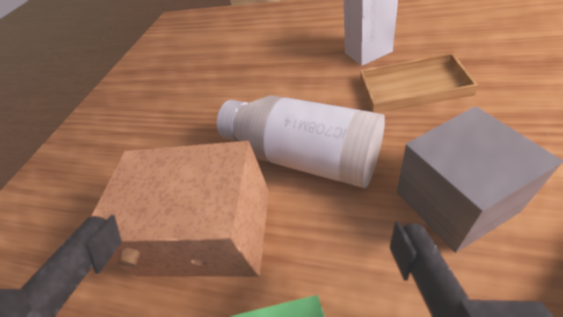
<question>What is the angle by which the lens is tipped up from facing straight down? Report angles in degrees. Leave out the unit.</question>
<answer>41</answer>
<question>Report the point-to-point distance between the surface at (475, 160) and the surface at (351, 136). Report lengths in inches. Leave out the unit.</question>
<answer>2.4</answer>
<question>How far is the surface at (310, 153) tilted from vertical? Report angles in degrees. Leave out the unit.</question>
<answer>27</answer>
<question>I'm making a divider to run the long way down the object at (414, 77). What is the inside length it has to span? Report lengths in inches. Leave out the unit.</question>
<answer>2.9</answer>
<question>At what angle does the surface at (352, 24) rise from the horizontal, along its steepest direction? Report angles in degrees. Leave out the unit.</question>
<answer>90</answer>
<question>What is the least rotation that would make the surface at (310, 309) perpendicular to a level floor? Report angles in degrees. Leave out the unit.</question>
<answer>90</answer>
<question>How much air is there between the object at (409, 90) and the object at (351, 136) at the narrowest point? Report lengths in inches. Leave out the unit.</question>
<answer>1.4</answer>
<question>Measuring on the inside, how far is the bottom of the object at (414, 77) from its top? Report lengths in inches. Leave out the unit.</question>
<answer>0.3</answer>
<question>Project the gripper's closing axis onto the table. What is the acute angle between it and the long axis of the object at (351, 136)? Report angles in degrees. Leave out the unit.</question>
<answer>25</answer>
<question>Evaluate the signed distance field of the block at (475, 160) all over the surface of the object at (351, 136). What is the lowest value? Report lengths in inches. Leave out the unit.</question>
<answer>0.7</answer>
